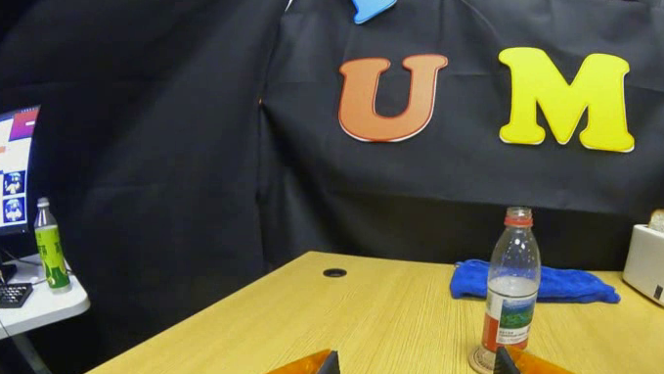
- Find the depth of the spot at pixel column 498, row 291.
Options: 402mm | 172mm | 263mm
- 263mm
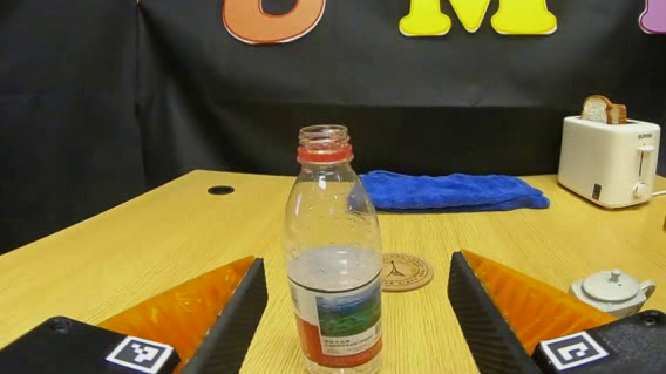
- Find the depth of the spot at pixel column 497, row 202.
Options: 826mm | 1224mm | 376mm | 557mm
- 557mm
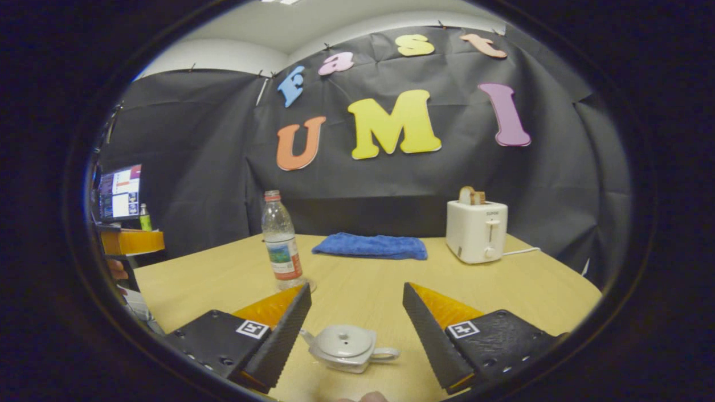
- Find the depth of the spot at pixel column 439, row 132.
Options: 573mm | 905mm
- 573mm
